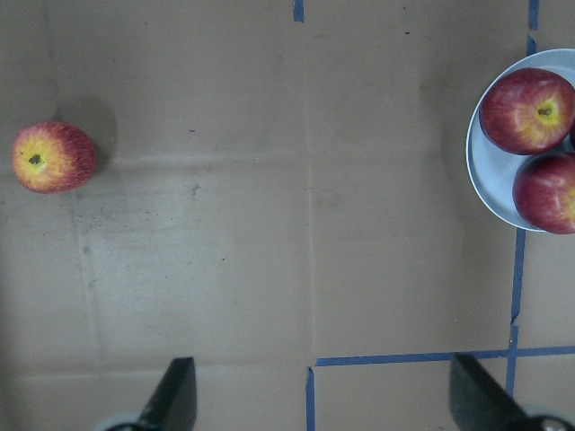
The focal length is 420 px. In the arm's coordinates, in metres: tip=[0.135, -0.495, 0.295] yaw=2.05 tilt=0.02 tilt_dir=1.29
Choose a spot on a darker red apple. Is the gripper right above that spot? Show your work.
Darker red apple: at (544, 186)
Where the gripper would land: (297, 237)
Offset right in the image: about 0.233 m
Offset up in the image: about 0.053 m
Image right, in the arm's axes = (cos(yaw), sin(yaw)) = (cos(2.05), sin(2.05)) = (-0.461, 0.887)
Image up, in the arm's axes = (-sin(yaw), cos(yaw)) = (-0.887, -0.461)
Move = offset right * image right + offset up * image up = 0.233 * (-0.461, 0.887) + 0.053 * (-0.887, -0.461) = (-0.154, 0.182) m
Goal = tip + move = (0.135, -0.495) + (-0.154, 0.182) = (-0.019, -0.313) m
Distance to move = sqrt((-0.154)^2 + 0.182^2) = 0.238 m
Lined up (within 0.02 m)? 0.238 >= 0.02, so no
